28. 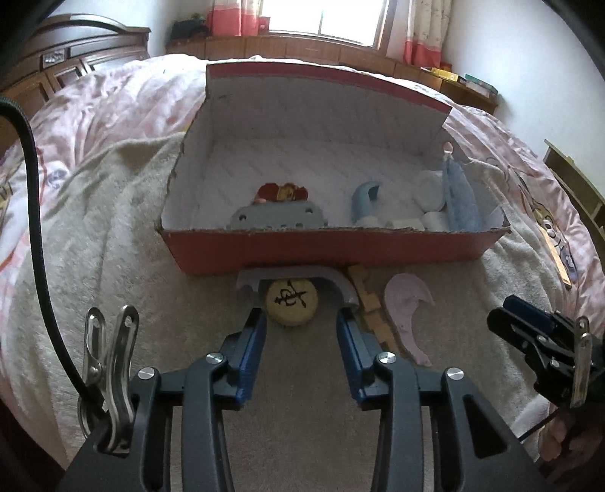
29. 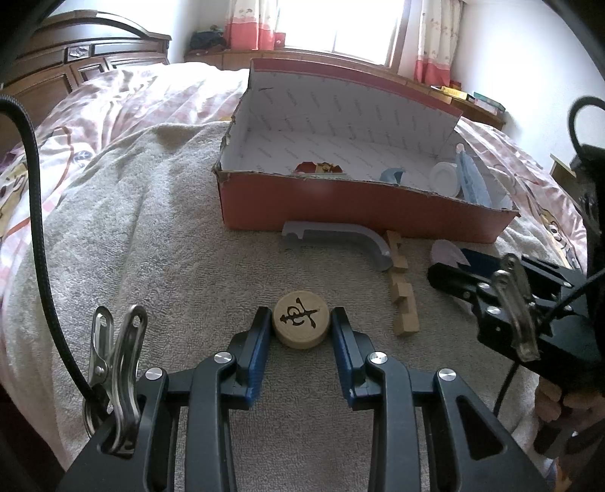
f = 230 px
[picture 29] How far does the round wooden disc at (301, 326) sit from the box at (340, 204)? 2.9 inches.
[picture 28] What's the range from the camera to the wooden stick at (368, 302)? 5.5 inches.
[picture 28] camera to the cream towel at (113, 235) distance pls 5.6 inches.
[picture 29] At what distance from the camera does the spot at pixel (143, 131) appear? 8.6 inches.
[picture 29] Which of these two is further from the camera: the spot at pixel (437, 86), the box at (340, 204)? The spot at pixel (437, 86).
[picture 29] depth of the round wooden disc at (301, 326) 4.4 inches.
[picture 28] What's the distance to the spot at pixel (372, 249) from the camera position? 5.4 inches.
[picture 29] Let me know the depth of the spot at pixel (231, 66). 63.4 inches.
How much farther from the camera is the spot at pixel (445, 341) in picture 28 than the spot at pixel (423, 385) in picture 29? 3.0 inches.
